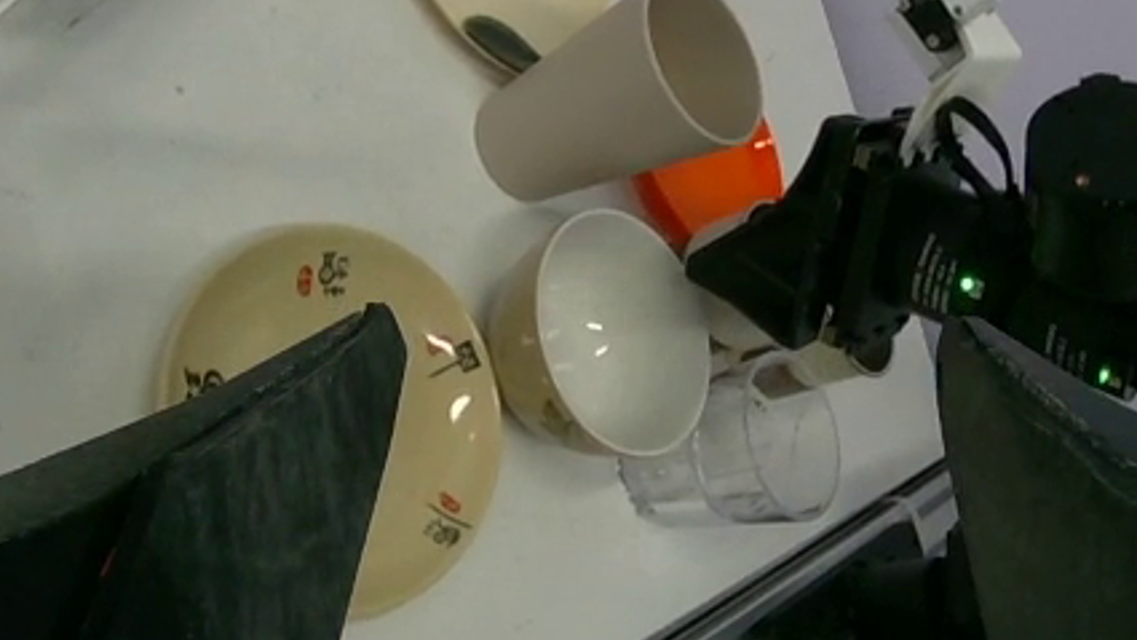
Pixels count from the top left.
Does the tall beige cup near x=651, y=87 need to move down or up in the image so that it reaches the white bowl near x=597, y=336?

down

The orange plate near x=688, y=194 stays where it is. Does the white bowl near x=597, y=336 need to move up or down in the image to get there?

up

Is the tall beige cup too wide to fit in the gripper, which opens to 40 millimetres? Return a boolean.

True

